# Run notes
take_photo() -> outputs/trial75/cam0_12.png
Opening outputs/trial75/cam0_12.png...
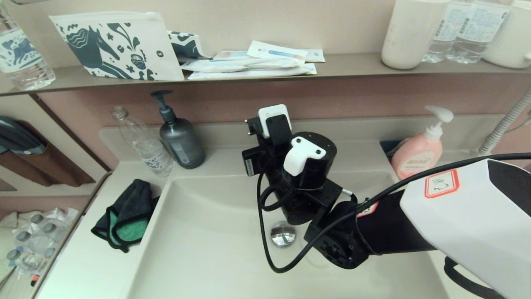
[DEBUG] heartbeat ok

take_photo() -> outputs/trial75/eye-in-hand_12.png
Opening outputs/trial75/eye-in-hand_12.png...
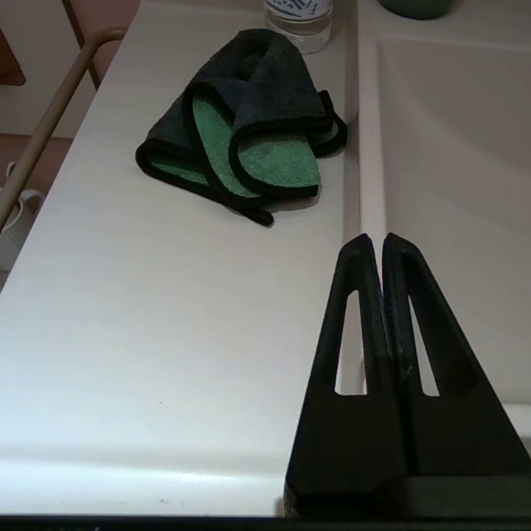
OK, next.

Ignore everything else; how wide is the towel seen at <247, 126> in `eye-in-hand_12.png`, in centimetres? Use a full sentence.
The towel seen at <247, 126> in `eye-in-hand_12.png` measures 13.0cm across.
